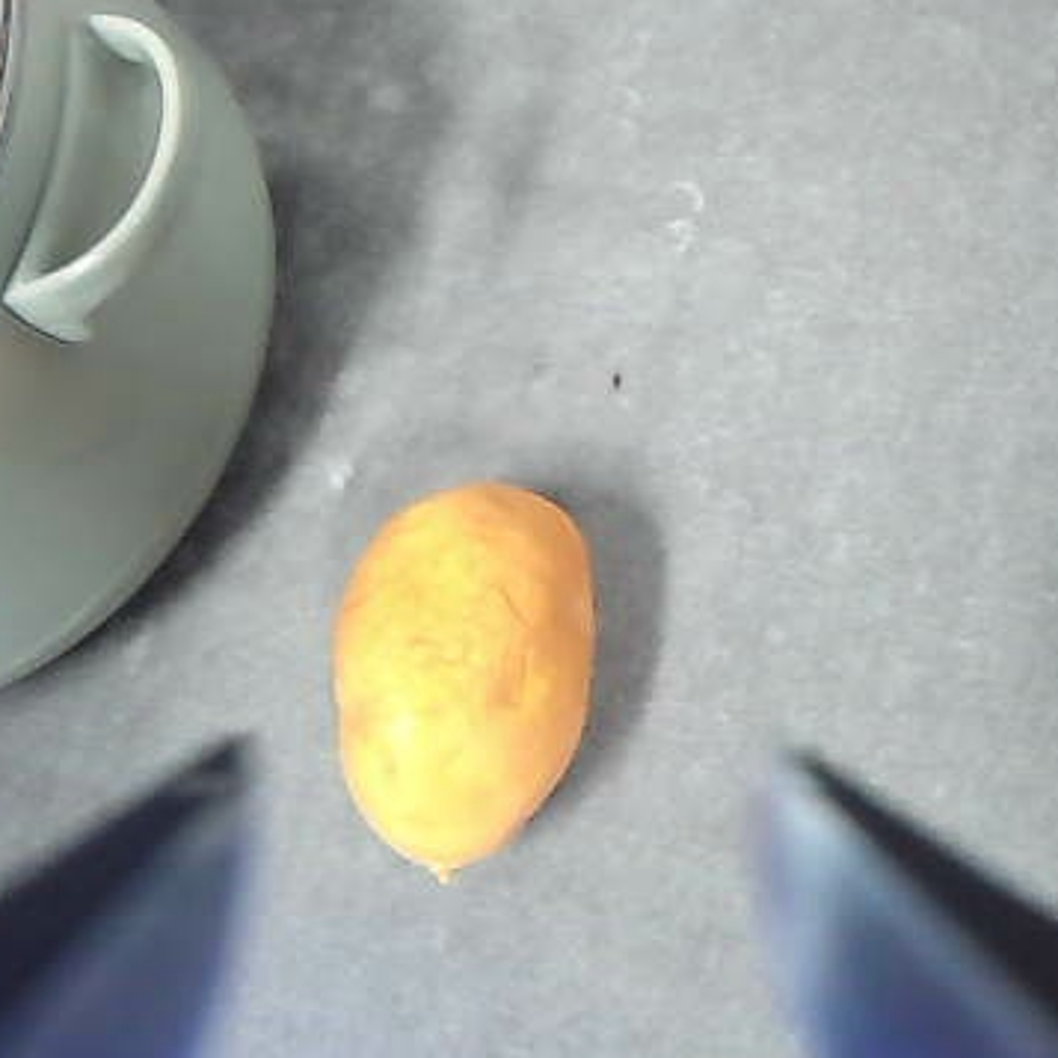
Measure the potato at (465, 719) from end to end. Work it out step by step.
Real size ≈ 9.0 cm
Endpoints: (465, 487), (465, 866)
Size in pixels = 866 - 487 = 379 px
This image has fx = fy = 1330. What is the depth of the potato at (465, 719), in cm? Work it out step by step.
Distance from the camera = focal length * real size / size in pixels = 1330 * 9.0 / 379 = 31.6 cm
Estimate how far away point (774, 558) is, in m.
0.345
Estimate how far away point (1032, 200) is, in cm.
34.6
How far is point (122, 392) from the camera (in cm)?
33.3
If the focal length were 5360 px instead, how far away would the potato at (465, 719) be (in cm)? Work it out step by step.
Distance from the camera = focal length * real size / size in pixels = 5360 * 9.0 / 379 = 127.3 cm
